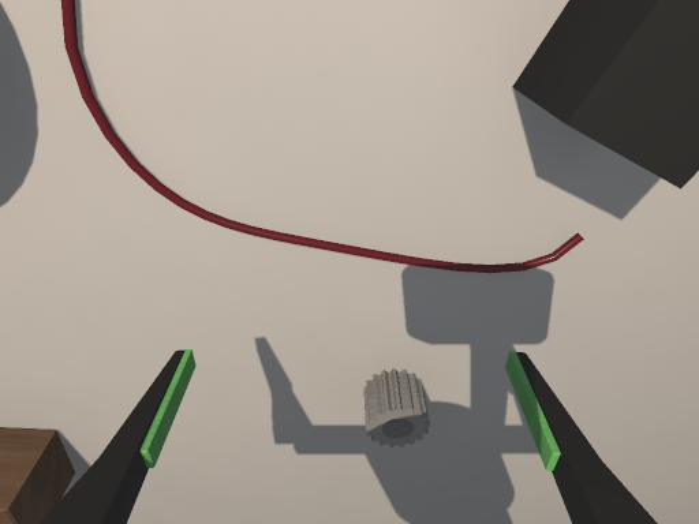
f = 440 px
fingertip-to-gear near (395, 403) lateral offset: right by 19 millimeters
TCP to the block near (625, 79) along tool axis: 6 millimeters
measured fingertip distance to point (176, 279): 79 millimeters
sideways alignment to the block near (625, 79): right by 60 millimeters
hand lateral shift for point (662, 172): right by 76 millimeters
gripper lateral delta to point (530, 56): right by 52 millimeters
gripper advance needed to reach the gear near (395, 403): 27 millimeters
